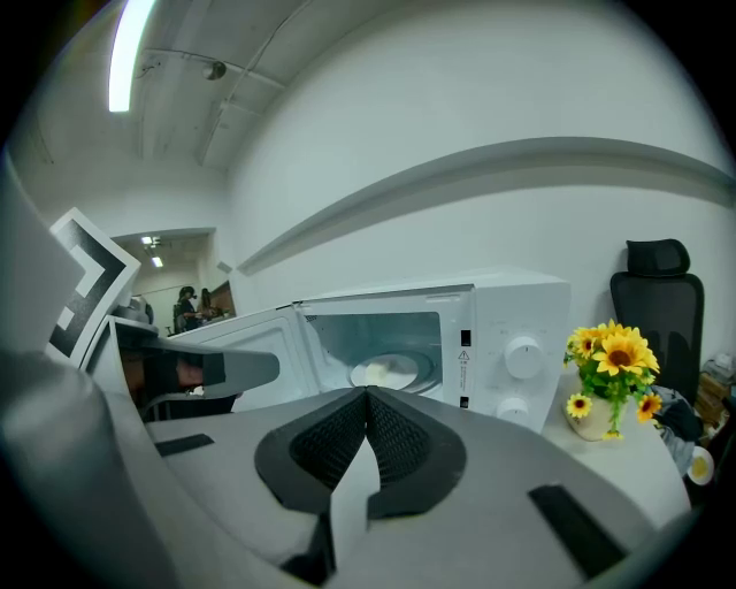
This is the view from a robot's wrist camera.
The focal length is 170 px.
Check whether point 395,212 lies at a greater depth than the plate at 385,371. Yes.
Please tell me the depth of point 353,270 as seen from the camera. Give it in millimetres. 1150 millimetres.
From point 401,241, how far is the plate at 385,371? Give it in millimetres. 741 millimetres.
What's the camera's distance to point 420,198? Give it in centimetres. 81.7 centimetres.
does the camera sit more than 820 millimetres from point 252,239 Yes.
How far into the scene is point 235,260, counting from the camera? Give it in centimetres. 206.7 centimetres.
